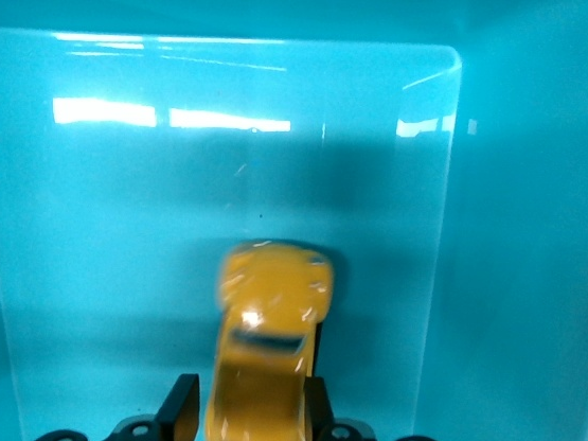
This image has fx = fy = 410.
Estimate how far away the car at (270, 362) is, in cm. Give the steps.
Actual size ≈ 3.9 cm
Edges: (216, 355), (312, 369)
Apparent size = √((312 - 216)² + (369 - 355)²) = 97 px
Depth = focal length · actual size / apparent size = 410 · 3.9 / 97 = 16.5 cm
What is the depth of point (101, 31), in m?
0.174
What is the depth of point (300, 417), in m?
0.163
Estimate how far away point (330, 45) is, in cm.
18.0
